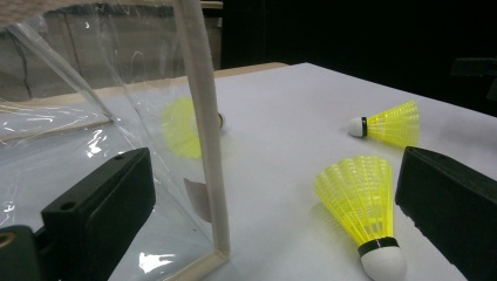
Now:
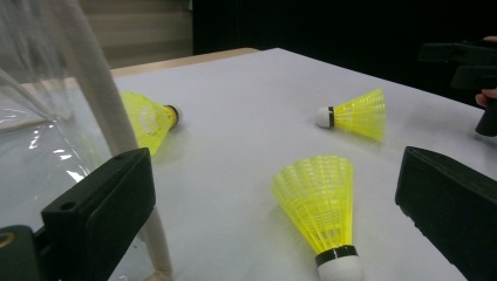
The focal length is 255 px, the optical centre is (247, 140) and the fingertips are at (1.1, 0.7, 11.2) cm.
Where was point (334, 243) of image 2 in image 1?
[376, 234]
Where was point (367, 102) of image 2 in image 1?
[400, 113]
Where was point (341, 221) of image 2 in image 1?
[383, 216]
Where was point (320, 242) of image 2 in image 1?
[363, 234]
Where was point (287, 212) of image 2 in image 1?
[330, 208]
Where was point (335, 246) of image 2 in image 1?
[378, 237]
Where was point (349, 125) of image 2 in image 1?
[382, 135]
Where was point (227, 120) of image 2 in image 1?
[265, 127]
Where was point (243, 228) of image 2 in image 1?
[288, 221]
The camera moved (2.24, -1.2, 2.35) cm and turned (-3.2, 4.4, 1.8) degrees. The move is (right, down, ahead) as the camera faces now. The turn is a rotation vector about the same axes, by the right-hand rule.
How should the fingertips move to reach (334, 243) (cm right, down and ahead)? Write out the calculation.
Same point in image 1: (376, 234)
Lens distortion: small
Without the rotation = (376, 234) rotated by (3.2, -4.4, -1.8) degrees = (353, 212)
Parallax in y = 212 - 243 = -31 px
Pixels from centre = 212 - 140 = 72 px
Depth = (focal length · move down - pixels from centre · move ahead) / parallax = (255 · (-1.2) - 72 · 2.35) / (-31) = (-306 - 169.2) / (-31) = -475.2 / (-31) = 15.3 cm
Right of the camera = (x - centre x) · depth / focal length = (334 - 247) · 15.3 / 255 = 5.2 cm
Down from the camera = (y - centre y) · depth / focal length = (243 - 140) · 15.3 / 255 = 6.2 cm
Offset = (right, down, depth) - fingertips = (5.2, 6.2, 15.3) - (1.1, 0.7, 11.2) = (4.1, 5.5, 4.1) cm
Between the fingers? no
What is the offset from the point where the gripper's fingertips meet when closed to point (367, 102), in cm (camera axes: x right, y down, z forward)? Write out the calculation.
Same point in image 1: (400, 113)
Lens distortion: small
Without the rotation = (400, 113) rotated by (3.2, -4.4, -1.8) degrees = (374, 96)
Parallax in x = 374 - 367 = 7 px, too small to triangulate
Depth ≈ 30.5 cm
Right of the camera = (x - centre x) · depth / focal length = (367 - 247) · 30.5 / 255 = 14.4 cm
Down from the camera = (y - centre y) · depth / focal length = (102 - 140) · 30.5 / 255 = -4.5 cm
Offset = (right, down, depth) - fingertips = (14.4, -4.5, 30.5) - (1.1, 0.7, 11.2) = (13.3, -5.2, 19.3) cm
Between the fingers? no
